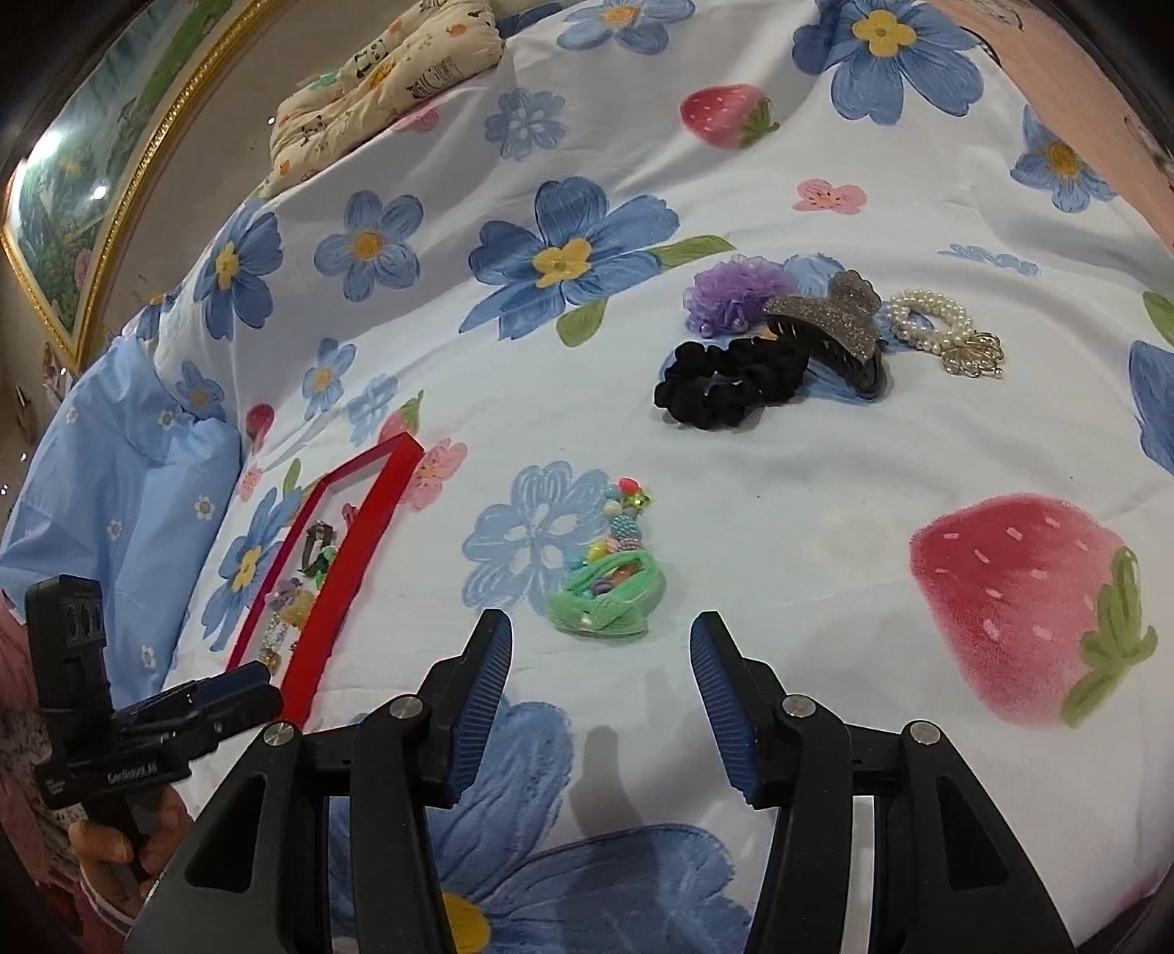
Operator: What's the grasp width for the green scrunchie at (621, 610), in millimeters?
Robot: 52 mm.
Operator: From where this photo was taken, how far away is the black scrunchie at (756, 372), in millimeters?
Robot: 213 mm.
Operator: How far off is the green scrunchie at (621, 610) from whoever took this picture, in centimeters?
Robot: 18.2 cm.
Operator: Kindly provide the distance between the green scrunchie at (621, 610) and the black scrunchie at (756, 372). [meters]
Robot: 0.135 m.
